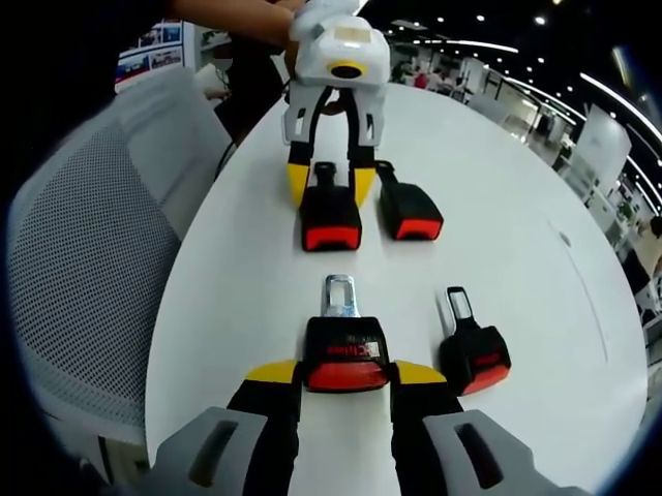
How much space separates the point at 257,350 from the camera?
0.455 ft

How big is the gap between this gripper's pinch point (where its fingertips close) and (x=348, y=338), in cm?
1.7

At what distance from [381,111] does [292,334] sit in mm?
220

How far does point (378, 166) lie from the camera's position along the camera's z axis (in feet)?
0.947

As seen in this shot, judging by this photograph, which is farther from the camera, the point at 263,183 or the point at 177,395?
the point at 263,183

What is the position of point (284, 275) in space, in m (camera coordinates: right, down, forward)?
(-0.045, 0.016, 0.179)

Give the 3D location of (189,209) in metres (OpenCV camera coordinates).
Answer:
(-0.264, -0.083, 0.320)

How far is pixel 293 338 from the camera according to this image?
14.7 cm

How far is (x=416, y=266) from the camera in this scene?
194 millimetres

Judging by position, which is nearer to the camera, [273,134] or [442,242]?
[442,242]

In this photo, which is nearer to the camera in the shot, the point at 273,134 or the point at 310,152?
the point at 310,152

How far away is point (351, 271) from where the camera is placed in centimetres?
18.6

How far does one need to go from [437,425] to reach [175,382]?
17.3 cm

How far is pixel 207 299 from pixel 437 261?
8.34 inches

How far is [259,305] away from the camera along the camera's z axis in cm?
16.0

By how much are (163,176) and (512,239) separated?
0.532m

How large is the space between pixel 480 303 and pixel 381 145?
1.007ft

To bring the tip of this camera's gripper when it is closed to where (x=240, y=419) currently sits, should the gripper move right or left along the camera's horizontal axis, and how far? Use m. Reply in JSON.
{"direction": "left", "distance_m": 0.035}

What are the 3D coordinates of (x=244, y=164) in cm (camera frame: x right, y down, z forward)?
(-14.0, -13.6, 28.6)

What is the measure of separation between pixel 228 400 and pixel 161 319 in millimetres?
93

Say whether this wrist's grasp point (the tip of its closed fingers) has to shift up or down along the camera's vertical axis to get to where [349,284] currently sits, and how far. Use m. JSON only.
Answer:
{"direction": "up", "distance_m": 0.039}

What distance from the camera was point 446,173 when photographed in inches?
12.37

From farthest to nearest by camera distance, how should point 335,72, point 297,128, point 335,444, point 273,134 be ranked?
point 273,134 > point 297,128 > point 335,72 > point 335,444

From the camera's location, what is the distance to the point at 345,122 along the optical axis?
419 mm

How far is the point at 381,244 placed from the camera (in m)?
0.207

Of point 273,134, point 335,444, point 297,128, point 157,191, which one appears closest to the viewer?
point 335,444

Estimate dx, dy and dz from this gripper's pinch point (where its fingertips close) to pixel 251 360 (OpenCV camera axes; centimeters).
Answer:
(-6.5, 1.2, 0.9)
